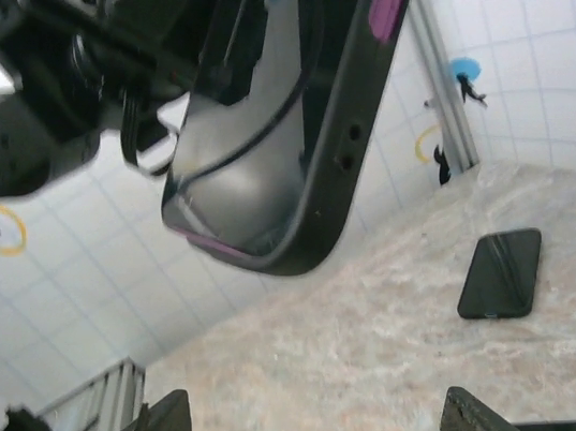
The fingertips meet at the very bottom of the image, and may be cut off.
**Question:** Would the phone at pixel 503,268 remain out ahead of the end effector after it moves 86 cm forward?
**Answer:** Nope.

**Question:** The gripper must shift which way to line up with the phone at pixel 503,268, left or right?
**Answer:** My answer: right.

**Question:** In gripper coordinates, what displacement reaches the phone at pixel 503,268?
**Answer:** Go 21.4 cm to the right, 14.5 cm down and 35.3 cm forward.

